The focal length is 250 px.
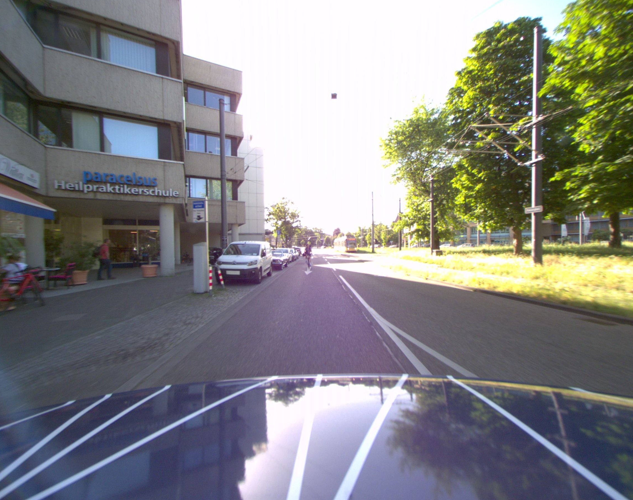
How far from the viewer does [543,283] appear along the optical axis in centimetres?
970

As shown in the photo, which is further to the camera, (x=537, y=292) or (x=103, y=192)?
(x=103, y=192)

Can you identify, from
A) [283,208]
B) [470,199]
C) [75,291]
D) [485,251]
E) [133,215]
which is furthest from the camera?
[283,208]

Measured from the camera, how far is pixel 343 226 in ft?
262

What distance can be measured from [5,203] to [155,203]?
219 inches

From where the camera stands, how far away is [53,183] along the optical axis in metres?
10.1

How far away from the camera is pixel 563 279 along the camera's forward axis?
9531 millimetres

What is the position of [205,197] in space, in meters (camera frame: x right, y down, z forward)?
(-9.58, -4.58, 22.06)

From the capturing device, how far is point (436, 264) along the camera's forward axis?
1862 cm

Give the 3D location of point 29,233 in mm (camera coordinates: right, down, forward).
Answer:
(-11381, -655, 10235)

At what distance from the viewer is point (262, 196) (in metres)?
38.0

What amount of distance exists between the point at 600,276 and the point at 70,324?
15806 millimetres

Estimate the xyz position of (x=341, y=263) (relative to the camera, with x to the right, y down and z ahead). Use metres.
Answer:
(2.31, 1.20, 23.12)

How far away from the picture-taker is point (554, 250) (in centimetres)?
1978

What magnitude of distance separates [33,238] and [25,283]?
19.9ft

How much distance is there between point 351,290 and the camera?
915 centimetres

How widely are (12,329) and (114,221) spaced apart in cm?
1527

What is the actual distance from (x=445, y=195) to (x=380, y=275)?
512 inches

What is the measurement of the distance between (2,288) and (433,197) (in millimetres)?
23650

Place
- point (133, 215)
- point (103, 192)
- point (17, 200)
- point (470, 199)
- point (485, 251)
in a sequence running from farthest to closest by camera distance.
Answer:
point (485, 251) → point (470, 199) → point (133, 215) → point (103, 192) → point (17, 200)

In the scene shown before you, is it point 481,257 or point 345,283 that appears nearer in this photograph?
point 345,283

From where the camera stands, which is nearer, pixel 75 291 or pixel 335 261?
pixel 75 291

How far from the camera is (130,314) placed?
6.40 meters
